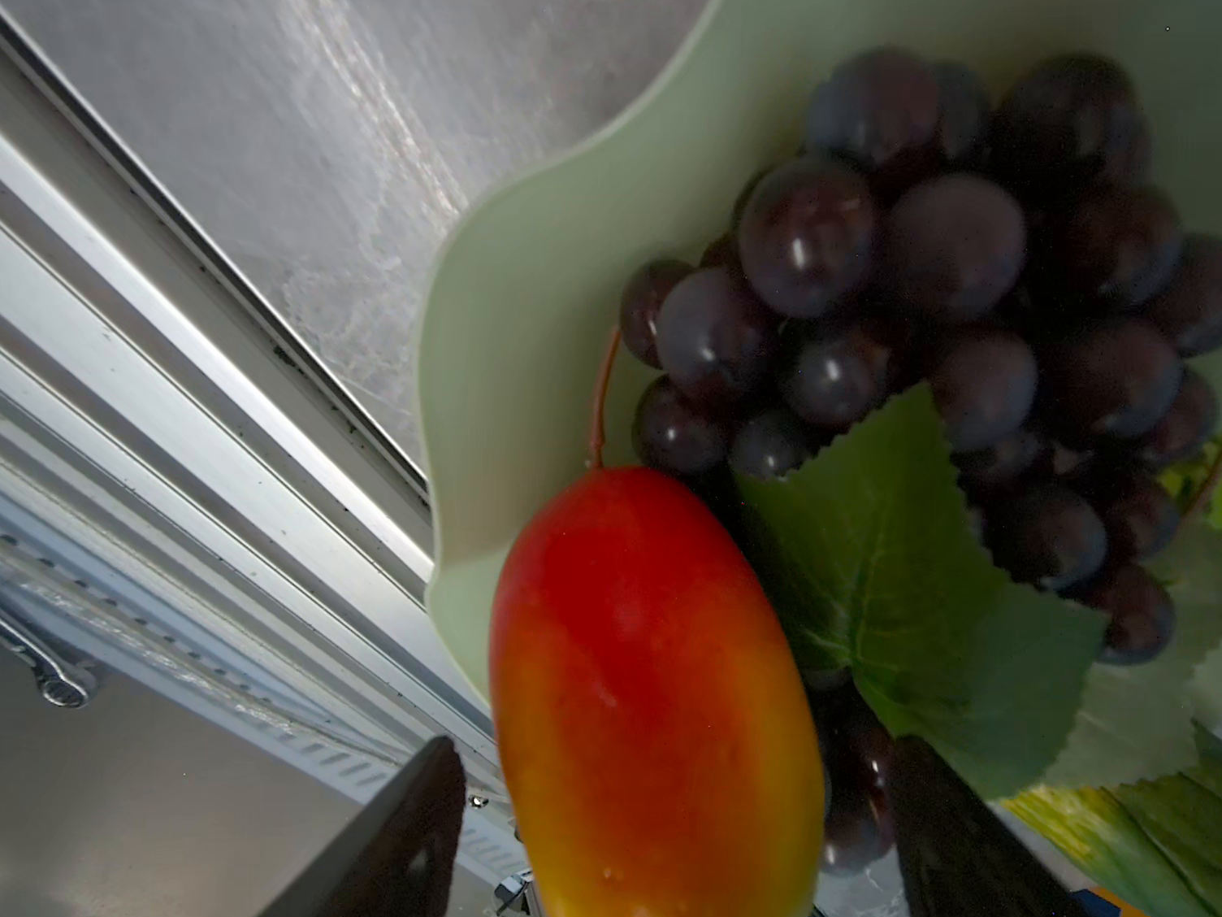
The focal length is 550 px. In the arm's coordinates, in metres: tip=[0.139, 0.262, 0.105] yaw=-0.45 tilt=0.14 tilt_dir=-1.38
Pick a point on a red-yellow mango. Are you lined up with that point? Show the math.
Red-yellow mango: at (657, 697)
Where the gripper would land: (663, 450)
Gap right in the image ≈ -0.005 m
Gap up in the image ≈ 0.028 m (as if seen from straight overhead; perspective puts the point's pixel below the landing spot)
Image right, in the arm's axes = (cos(yaw), sin(yaw)) = (cos(-0.45), sin(-0.45)) = (0.900, -0.435)
Image up, in the arm's axes = (-sin(yaw), cos(yaw)) = (0.435, 0.900)
Move = gap right × image right + gap up × image up = -0.005 × (0.900, -0.435) + 0.028 × (0.435, 0.900) = (0.008, 0.027) m
Target = tip + move = (0.139, 0.262) + (0.008, 0.027) = (0.147, 0.289) m
Length of the move = √(0.008² + 0.027²) = 0.028 m
Lined up (within 0.02 m)? 0.028 ≥ 0.02, so no
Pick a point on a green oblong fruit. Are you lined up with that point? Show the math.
Green oblong fruit: at (1188, 857)
Where the gripper would land: (663, 450)
Gap right in the image ≈ 0.122 m
Gap up in the image ≈ -0.052 m
Image right, in the arm's axes = (cos(yaw), sin(yaw)) = (cos(-0.45), sin(-0.45)) = (0.900, -0.435)
Image up, in the arm's axes = (-sin(yaw), cos(yaw)) = (0.435, 0.900)
Move = gap right × image right + gap up × image up = 0.122 × (0.900, -0.435) + (-0.052) × (0.435, 0.900) = (0.087, -0.100) m
Target = tip + move = (0.139, 0.262) + (0.087, -0.100) = (0.226, 0.162) m
Length of the move = √(0.087² + (-0.100)²) = 0.133 m
Lined up (within 0.02 m)? 0.133 ≥ 0.02, so no
